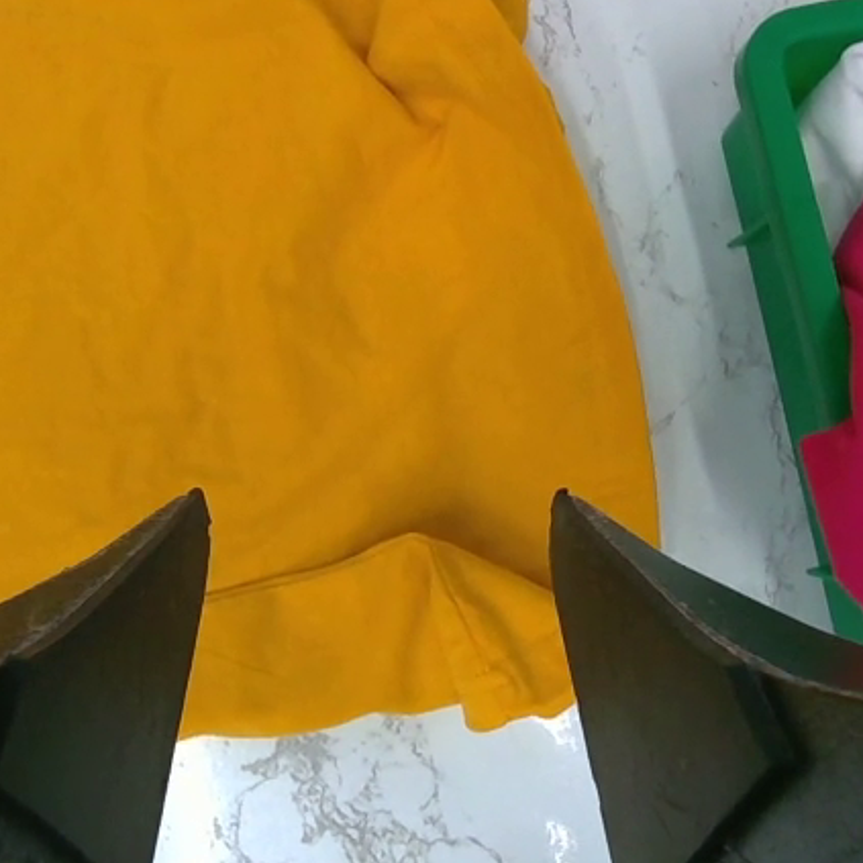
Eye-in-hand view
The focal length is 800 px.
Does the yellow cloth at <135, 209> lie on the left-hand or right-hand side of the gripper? left
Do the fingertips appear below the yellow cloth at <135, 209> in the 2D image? yes
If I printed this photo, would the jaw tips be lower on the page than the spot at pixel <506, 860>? no
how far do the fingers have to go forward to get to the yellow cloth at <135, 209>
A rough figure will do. 7 inches
